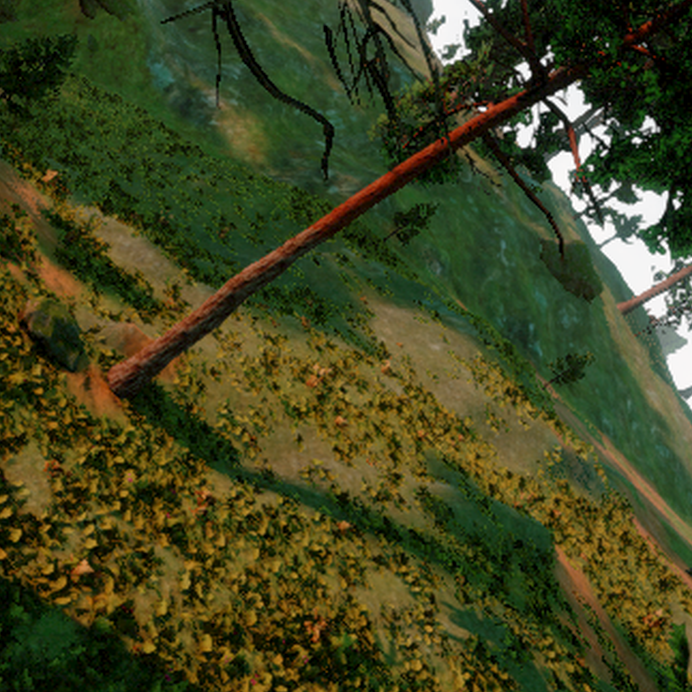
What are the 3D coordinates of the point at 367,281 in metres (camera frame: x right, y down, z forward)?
(0.86, -3.19, 32.76)

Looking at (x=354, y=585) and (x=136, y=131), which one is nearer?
(x=354, y=585)

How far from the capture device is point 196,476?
15.9m

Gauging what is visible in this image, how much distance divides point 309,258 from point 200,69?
1844 centimetres

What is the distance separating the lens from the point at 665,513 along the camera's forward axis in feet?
164

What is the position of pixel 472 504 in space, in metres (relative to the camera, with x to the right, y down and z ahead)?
(3.50, 4.45, 21.58)

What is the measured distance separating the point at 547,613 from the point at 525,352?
30.6 meters

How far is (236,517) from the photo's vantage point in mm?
15377

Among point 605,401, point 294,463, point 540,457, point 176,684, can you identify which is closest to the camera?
point 176,684

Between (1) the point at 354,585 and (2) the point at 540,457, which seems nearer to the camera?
(1) the point at 354,585

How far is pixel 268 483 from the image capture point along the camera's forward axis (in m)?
17.6

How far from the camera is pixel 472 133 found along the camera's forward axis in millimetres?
14809

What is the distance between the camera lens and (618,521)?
32471 mm

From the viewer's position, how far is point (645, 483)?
52440mm

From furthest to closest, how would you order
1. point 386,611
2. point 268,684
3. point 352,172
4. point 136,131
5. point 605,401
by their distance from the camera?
1. point 605,401
2. point 352,172
3. point 136,131
4. point 386,611
5. point 268,684

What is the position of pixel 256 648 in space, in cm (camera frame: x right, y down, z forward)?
(-161, 500, 1222)

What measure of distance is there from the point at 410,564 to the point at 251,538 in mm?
4715

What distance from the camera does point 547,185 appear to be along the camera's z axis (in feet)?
227

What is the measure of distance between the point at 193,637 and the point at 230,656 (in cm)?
65

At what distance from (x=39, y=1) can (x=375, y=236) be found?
2277 cm

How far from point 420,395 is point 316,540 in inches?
414

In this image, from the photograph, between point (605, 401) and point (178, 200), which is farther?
point (605, 401)

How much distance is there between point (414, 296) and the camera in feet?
112
